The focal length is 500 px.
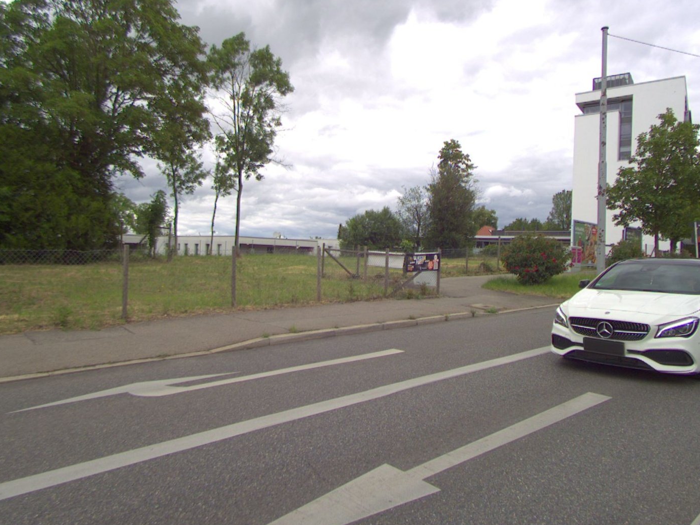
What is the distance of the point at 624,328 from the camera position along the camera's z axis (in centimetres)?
618

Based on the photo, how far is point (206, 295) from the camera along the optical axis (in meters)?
12.4

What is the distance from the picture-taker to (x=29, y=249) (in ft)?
69.0

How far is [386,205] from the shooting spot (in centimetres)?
5766

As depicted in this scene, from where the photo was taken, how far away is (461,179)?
194 ft

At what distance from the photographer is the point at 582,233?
32.7m

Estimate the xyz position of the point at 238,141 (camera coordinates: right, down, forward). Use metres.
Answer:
(-7.24, -7.54, 32.11)

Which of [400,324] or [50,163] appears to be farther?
[50,163]

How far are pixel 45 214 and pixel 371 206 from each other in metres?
37.8

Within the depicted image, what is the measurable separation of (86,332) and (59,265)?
1510 cm

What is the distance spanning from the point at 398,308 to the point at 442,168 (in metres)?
56.1

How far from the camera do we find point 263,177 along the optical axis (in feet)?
106

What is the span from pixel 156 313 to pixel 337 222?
152ft

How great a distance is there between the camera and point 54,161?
71.8 feet

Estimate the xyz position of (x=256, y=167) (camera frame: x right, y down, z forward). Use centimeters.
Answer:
(-596, -583, 3180)

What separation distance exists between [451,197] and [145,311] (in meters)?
52.6

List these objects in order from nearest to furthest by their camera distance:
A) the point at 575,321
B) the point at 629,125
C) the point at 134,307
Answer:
the point at 575,321
the point at 134,307
the point at 629,125

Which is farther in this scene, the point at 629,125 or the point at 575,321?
the point at 629,125

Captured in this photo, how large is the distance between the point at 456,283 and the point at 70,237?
1665 centimetres

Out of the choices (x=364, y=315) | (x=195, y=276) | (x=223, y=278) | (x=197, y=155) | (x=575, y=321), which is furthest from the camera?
(x=197, y=155)

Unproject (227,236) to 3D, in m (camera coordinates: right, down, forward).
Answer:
(-14.70, -3.02, 60.03)

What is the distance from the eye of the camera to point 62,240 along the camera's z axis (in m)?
21.7

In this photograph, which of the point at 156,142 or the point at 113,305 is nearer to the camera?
the point at 113,305
